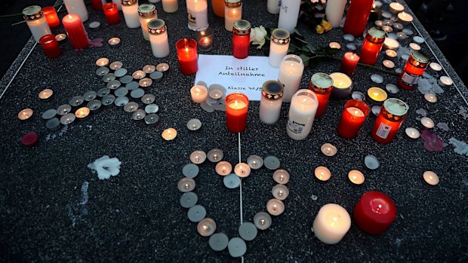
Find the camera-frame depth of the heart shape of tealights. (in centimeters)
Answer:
90.1
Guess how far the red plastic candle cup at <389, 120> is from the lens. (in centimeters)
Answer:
93.5
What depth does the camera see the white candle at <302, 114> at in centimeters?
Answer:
92.1
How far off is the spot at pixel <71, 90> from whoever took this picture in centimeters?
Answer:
111.0
